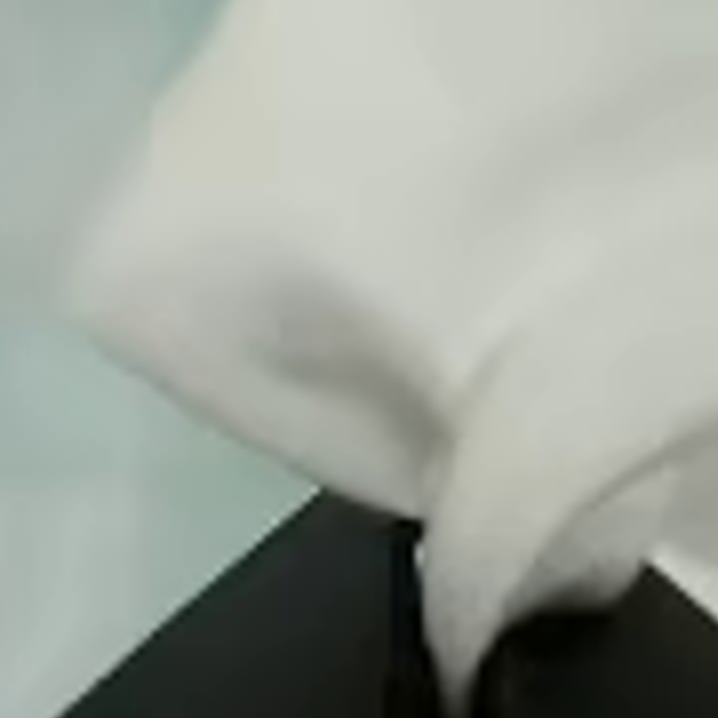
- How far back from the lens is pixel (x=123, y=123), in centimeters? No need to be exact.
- ~33 cm
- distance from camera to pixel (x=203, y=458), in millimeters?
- ~329 mm
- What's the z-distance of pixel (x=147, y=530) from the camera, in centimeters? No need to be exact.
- ~33 cm
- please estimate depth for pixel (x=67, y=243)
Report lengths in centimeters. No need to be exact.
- ~33 cm
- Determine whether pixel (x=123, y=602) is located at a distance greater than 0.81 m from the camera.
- nope
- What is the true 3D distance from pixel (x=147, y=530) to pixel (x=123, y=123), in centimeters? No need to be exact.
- ~7 cm
